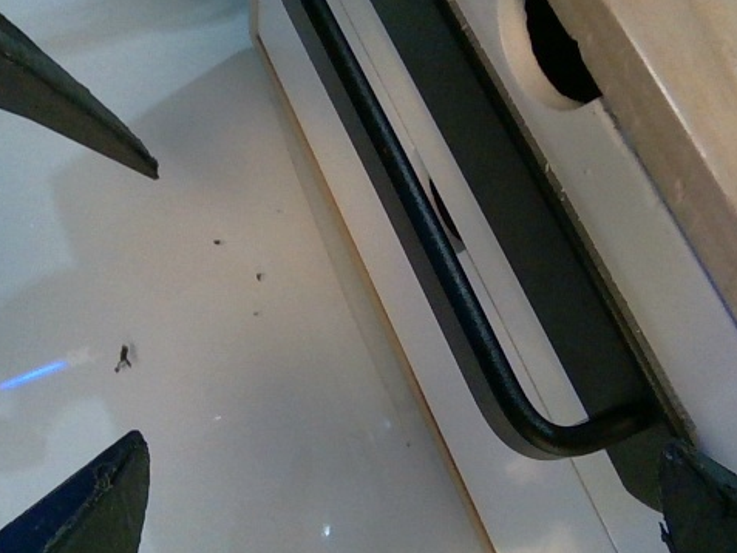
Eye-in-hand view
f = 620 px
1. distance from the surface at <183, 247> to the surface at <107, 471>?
around 24.2 centimeters
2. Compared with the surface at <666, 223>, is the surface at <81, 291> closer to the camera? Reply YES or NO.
NO
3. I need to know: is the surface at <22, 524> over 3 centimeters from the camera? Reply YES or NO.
YES
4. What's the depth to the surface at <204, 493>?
around 27.7 centimeters
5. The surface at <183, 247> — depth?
around 31.6 centimeters
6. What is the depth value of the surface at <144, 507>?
around 9.6 centimeters
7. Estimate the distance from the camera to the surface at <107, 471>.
around 8.5 centimeters
